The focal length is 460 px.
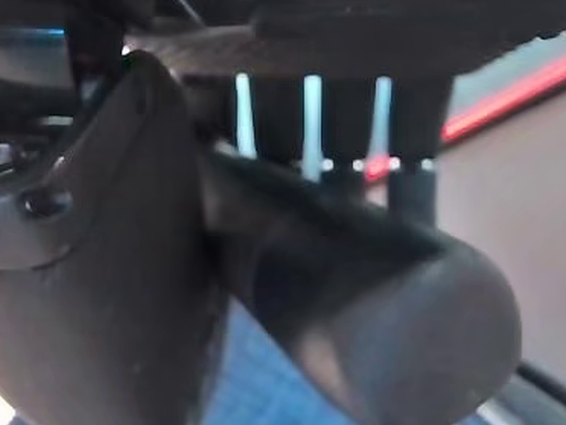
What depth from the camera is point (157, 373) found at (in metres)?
0.071

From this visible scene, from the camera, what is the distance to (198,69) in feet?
0.285

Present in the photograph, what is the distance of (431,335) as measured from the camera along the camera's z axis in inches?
2.58

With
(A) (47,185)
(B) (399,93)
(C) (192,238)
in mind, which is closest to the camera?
(A) (47,185)

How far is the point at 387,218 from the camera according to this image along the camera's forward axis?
72 millimetres

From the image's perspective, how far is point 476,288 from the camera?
6.7cm

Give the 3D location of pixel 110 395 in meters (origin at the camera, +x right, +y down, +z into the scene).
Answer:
(-0.026, 0.027, 0.067)

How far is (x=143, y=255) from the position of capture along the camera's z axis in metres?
0.066

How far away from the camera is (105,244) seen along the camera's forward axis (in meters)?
0.060

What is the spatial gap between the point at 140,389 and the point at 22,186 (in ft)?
0.118

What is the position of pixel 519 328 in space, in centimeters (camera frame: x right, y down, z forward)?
(3.9, 1.9, 7.4)

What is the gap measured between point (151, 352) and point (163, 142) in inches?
1.27

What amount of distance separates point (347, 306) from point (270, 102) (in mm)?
66

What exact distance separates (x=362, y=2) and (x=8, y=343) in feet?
0.208

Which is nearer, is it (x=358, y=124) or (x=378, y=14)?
(x=378, y=14)

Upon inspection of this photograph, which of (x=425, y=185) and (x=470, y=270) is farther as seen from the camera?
(x=425, y=185)

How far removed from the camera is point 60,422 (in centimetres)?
6.9

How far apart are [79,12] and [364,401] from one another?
2.47 inches

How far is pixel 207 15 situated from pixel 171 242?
0.034 metres

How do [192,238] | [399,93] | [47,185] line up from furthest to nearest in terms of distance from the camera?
[399,93] → [192,238] → [47,185]

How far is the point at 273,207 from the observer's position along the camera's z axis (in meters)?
0.081

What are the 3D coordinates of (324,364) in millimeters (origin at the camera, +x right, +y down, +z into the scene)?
(6, 21, 63)

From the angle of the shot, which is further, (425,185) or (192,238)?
(425,185)
